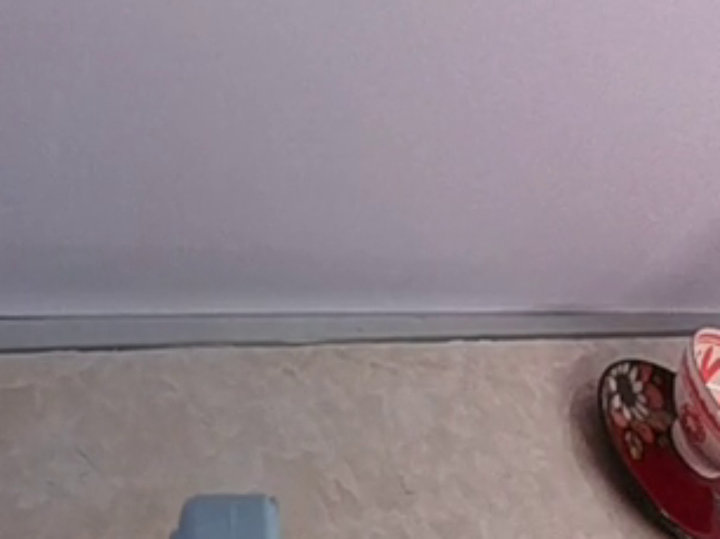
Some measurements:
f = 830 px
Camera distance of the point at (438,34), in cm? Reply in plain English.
The point at (438,34) is at a depth of 37.6 cm.
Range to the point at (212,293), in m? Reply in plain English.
The z-distance from the camera to the point at (212,293) is 0.433 m.
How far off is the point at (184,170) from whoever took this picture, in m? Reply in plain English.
In camera coordinates, the point at (184,170) has a depth of 0.366 m.
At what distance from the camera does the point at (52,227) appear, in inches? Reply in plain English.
The range from the camera to the point at (52,227) is 13.9 in.
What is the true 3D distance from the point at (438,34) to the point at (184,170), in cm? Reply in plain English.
The vector from the point at (438,34) to the point at (184,170) has a length of 13.3 cm.
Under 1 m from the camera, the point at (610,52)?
yes
